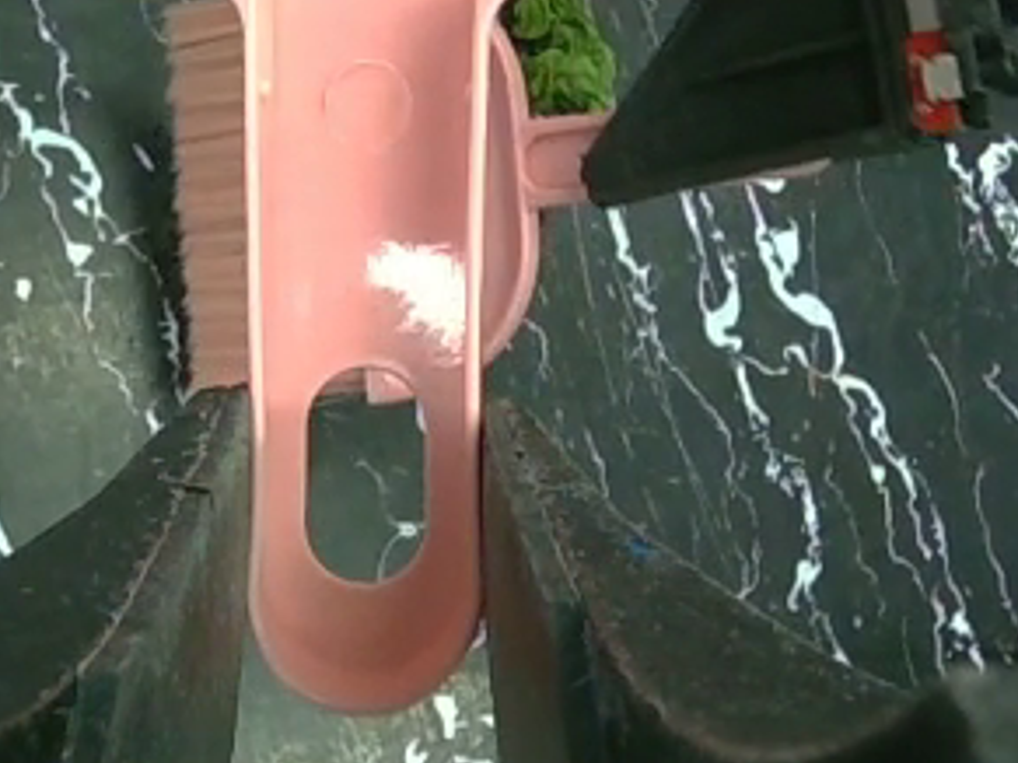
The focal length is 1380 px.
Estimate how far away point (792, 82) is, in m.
0.308
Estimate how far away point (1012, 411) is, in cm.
58.8
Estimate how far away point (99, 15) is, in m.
0.451
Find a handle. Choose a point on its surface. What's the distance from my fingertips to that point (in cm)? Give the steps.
Where the fingertips would meet: pixel (366, 434), depth ~ 14.9 cm
Handle: pixel (365, 61), depth ~ 14.1 cm
Ahead = object depth - fingertip depth = 14.1 - 14.9 = -0.8 cm
Right of the fingertips ~ 0.0 cm
Down from the fingertips ~ -3.9 cm
Distance = sqrt(ahead**2 + right**2 + down**2) = sqrt((-0.8)**2 + 0.0**2 + (-3.9)**2) = 4.0 cm
